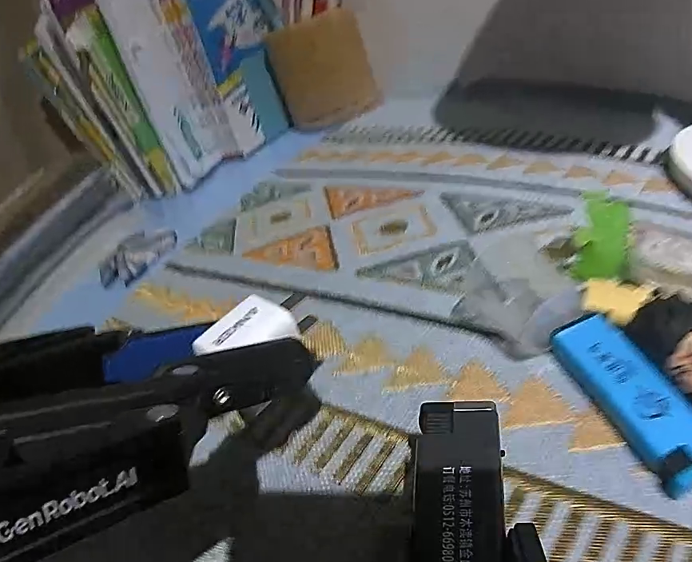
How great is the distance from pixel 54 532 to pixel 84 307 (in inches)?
13.99

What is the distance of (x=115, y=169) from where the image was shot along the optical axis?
1.754ft

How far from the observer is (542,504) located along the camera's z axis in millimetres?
136

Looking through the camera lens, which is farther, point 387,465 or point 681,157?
point 681,157

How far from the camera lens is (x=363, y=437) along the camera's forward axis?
0.598ft

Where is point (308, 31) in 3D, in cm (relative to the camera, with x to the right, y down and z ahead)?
(-4.8, -24.4, 43.6)

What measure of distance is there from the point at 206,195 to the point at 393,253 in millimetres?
257

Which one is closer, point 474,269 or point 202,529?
point 202,529

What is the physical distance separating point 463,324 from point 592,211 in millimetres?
80

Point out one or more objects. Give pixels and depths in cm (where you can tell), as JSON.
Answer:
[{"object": "blue lighter", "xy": [634, 401], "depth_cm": 14.0}, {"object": "clear plastic cup", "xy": [511, 306]}, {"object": "green toy", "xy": [598, 239], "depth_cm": 19.8}, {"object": "black lighter", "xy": [459, 527], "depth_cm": 10.5}]

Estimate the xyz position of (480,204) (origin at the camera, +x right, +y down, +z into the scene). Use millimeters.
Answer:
(79, -49, 290)

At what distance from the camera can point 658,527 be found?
115mm

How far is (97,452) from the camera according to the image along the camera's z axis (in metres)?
0.08

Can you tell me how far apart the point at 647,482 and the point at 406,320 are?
0.422 ft

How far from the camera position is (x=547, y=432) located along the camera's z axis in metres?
0.16

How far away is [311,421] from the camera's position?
197mm

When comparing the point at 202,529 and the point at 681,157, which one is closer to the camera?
the point at 202,529

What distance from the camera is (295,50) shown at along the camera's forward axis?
45.1 centimetres
